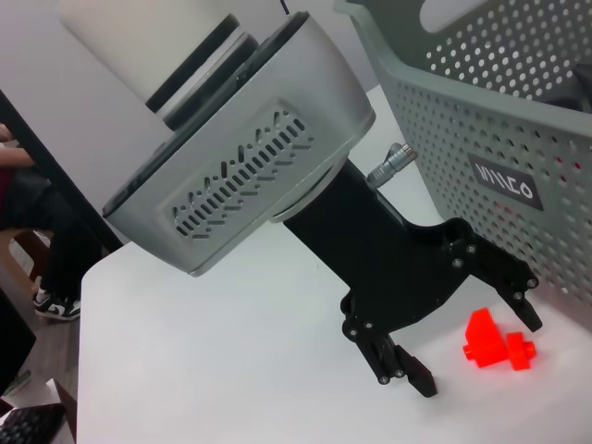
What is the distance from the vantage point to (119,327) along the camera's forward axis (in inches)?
22.86

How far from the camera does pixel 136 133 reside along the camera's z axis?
81.1 cm

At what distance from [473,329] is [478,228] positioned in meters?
0.07

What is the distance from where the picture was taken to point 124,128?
0.80m

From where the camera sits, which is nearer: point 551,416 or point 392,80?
point 551,416

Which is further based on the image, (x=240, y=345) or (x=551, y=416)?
(x=240, y=345)

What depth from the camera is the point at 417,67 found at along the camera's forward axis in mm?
441

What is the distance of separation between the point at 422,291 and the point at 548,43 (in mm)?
307

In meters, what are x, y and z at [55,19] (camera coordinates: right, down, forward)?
(-0.316, -0.265, 0.727)

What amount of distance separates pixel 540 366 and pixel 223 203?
22.0 centimetres

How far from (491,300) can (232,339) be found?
215 mm

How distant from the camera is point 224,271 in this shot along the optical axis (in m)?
0.57

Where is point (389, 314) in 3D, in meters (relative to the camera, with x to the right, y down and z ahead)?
(0.044, 0.045, 0.279)

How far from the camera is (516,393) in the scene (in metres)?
0.32

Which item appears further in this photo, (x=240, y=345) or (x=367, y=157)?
(x=367, y=157)

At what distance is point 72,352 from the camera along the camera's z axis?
211.0 cm

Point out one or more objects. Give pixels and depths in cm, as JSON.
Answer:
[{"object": "block", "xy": [495, 341], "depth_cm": 33.3}]

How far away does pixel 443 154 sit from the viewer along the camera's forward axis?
1.160 feet
